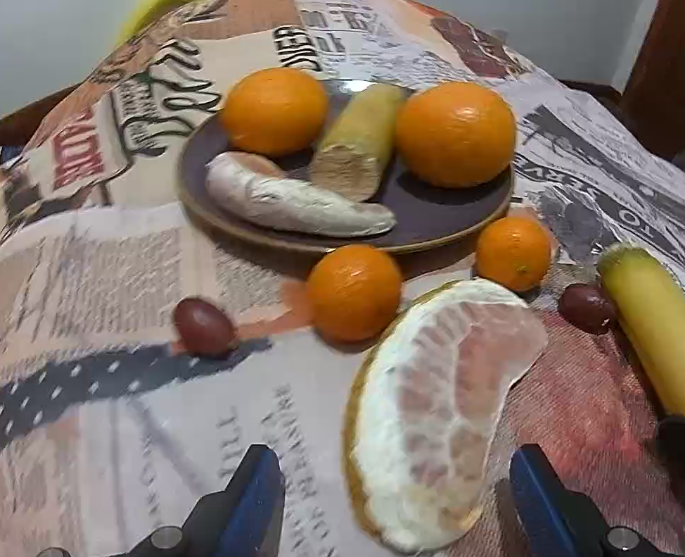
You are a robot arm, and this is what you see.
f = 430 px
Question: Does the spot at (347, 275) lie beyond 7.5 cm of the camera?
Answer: Yes.

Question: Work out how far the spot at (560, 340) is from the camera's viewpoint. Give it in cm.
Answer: About 16.6 cm.

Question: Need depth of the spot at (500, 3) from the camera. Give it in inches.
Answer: About 57.3 in.

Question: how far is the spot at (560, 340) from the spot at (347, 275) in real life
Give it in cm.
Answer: About 9.4 cm.

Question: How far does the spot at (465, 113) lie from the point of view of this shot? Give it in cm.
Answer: About 20.5 cm.

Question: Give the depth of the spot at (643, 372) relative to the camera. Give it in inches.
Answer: About 6.0 in.

